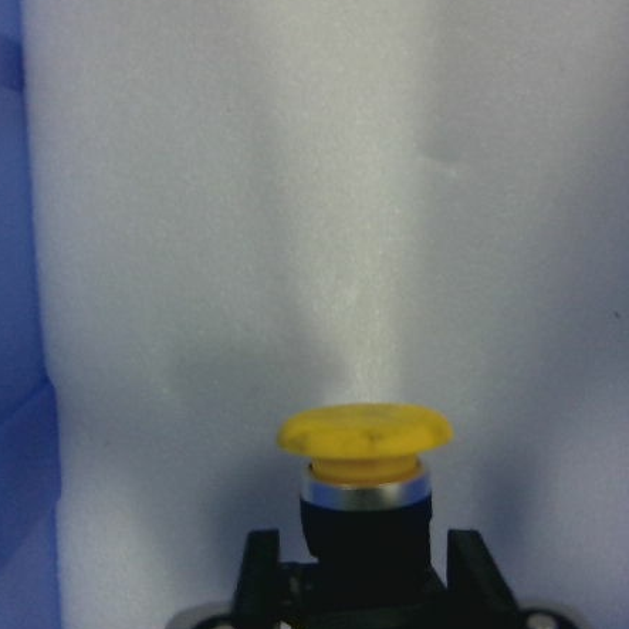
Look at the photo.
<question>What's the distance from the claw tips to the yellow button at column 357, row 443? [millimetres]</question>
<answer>Around 33 millimetres.</answer>
